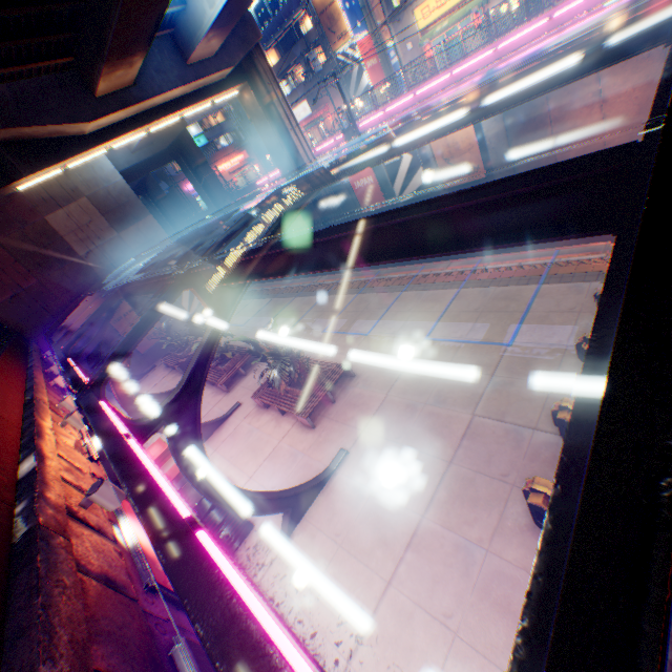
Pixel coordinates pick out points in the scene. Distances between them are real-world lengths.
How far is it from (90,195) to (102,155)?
3105 mm

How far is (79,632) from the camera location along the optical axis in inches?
86.5

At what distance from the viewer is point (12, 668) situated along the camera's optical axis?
1.85 metres

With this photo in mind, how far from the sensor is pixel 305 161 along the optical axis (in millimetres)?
24688

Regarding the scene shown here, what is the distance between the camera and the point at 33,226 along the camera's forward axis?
22.2 metres

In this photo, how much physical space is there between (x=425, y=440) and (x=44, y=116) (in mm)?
20409

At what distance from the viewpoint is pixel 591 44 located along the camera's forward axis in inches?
143

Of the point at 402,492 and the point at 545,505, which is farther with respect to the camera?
the point at 402,492

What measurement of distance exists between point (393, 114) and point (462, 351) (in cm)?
1740

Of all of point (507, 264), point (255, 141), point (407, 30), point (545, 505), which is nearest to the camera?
point (545, 505)

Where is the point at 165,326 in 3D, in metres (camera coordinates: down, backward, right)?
(-0.71, -23.84, -12.11)

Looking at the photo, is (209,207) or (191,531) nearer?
(191,531)

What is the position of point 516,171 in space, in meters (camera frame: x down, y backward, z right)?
(-9.22, -18.84, 10.10)

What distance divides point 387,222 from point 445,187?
68.6ft

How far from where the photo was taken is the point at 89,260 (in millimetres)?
24266

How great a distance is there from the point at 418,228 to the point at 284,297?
21.9 m

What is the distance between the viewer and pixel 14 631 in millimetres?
2066

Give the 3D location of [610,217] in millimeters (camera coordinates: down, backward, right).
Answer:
(-757, -2154, 1760)

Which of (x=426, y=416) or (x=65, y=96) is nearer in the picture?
(x=426, y=416)

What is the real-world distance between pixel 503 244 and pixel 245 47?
25.6 m

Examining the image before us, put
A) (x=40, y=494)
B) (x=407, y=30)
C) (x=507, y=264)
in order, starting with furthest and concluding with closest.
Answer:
(x=407, y=30) → (x=507, y=264) → (x=40, y=494)

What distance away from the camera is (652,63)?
1342 cm

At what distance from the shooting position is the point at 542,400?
8516 millimetres
